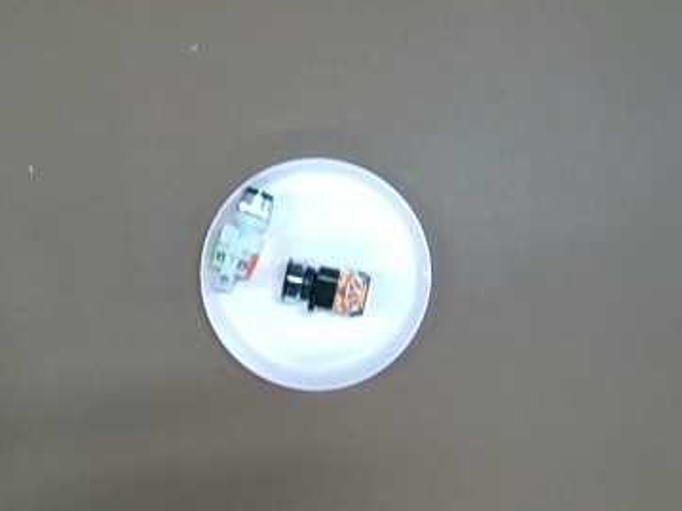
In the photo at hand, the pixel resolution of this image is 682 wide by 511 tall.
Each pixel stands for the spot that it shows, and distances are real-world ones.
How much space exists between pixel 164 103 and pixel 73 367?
0.757 feet

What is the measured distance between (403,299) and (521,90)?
0.645ft

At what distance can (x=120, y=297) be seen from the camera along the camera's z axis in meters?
0.605

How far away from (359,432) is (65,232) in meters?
0.294

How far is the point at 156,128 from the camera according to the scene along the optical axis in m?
0.609

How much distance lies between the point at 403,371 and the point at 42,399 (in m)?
0.300

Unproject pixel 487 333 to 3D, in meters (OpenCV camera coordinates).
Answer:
(0.120, 0.064, 0.603)

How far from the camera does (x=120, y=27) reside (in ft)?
2.003

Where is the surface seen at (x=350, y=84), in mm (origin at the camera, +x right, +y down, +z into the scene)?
(8, -140, 609)

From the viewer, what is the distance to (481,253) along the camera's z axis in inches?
23.84

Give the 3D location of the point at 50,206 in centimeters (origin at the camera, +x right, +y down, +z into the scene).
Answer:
(-24.0, -4.1, 60.7)

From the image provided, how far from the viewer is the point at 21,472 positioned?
23.61 inches

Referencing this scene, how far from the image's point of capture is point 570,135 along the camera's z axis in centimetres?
60.8

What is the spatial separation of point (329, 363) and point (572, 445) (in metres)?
0.212

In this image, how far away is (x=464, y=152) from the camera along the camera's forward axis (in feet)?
1.994

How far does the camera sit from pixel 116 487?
1.967 ft

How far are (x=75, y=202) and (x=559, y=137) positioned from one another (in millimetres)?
402

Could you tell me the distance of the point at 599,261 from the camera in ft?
1.984
